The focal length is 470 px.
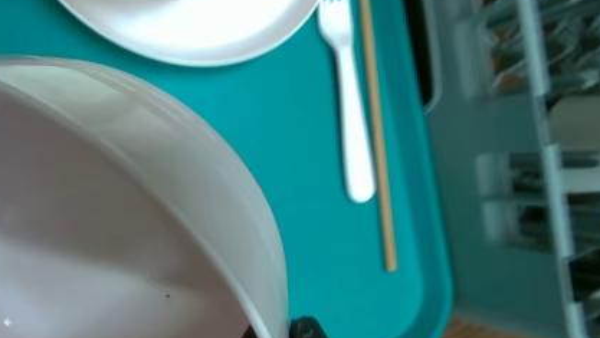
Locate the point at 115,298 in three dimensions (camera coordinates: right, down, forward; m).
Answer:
(-0.056, 0.039, 0.139)

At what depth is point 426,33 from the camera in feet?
1.040

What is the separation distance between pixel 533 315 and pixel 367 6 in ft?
0.754

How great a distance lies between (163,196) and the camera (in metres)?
0.068

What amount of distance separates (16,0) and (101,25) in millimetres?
45

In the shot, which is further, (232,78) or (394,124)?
(394,124)

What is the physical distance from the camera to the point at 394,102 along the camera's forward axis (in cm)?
33.7

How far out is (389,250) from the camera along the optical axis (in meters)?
0.332

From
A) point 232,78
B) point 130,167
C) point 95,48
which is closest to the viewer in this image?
point 130,167

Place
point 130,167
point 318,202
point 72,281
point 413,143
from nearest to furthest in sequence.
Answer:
1. point 130,167
2. point 72,281
3. point 318,202
4. point 413,143

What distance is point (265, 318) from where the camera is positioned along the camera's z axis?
0.234 feet

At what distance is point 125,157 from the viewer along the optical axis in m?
0.068

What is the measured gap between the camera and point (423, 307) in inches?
13.78

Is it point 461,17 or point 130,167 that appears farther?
point 461,17

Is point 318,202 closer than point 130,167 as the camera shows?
No

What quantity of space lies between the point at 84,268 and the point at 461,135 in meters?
0.251

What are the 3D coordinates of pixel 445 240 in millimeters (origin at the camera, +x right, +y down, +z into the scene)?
(106, 53, 344)

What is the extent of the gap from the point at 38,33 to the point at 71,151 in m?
0.161

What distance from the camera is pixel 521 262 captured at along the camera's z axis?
29.5 centimetres

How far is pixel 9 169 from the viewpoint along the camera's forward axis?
11.6cm

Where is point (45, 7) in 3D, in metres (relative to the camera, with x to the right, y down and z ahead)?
(-0.134, -0.085, 0.240)

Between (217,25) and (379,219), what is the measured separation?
170 mm

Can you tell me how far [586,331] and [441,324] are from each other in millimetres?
91
